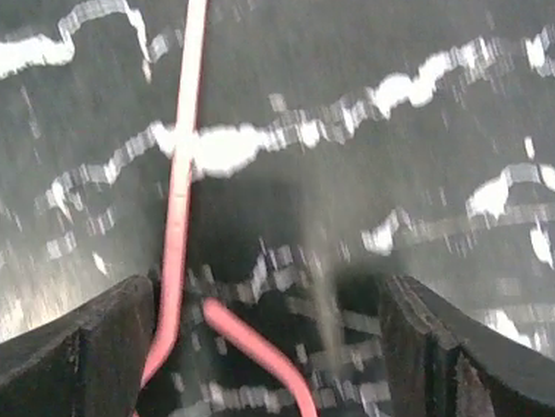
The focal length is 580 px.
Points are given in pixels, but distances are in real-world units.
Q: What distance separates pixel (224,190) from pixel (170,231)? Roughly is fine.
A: about 0.02 metres
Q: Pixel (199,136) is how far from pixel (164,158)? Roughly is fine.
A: about 0.01 metres
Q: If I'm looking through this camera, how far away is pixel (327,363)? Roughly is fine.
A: about 0.16 metres
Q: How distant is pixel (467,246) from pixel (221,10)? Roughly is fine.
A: about 0.10 metres
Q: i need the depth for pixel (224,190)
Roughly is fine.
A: about 0.16 metres
